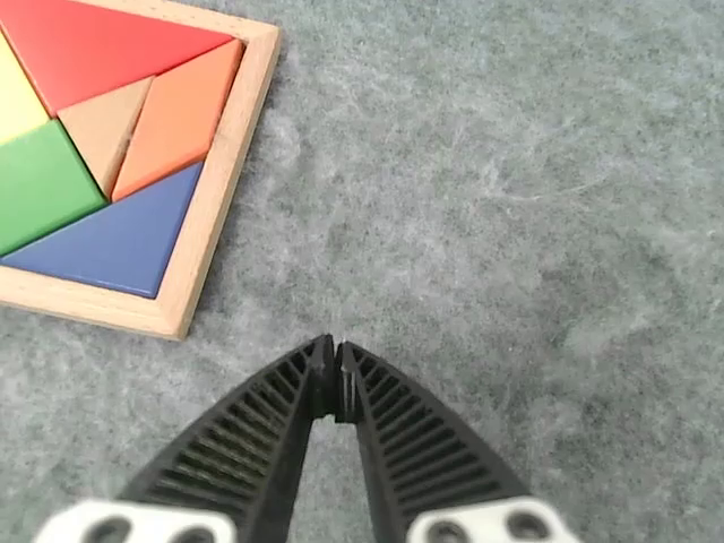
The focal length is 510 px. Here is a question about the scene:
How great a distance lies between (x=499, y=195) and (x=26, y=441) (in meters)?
0.164

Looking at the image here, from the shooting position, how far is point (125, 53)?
7.00 inches

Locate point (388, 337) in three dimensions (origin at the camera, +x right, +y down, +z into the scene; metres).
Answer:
(0.010, 0.023, 0.160)

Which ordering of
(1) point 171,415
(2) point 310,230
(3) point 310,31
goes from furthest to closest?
(3) point 310,31
(2) point 310,230
(1) point 171,415

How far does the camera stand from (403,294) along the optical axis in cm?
16.5

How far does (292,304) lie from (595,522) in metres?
0.107

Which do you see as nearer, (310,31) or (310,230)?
(310,230)

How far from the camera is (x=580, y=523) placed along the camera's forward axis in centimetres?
14.5

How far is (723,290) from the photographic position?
17.2 cm

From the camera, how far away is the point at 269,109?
18.5 cm

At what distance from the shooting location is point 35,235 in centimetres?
15.6

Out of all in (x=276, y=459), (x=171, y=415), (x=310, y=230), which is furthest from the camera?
(x=310, y=230)

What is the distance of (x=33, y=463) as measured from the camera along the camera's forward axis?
0.143 metres

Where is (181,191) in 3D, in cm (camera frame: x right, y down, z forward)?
(-5.6, -2.4, 16.5)

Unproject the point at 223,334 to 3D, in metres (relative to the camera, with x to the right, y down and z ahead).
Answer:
(-0.041, 0.021, 0.158)

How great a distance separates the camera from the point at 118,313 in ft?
0.491

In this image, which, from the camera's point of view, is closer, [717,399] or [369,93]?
[717,399]

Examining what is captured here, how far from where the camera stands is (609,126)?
19.3cm

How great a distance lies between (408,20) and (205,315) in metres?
0.137

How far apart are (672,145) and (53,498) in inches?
9.17

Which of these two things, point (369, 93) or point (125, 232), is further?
point (369, 93)

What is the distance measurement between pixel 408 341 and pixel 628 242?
3.31 inches

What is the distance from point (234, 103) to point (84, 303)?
0.264ft
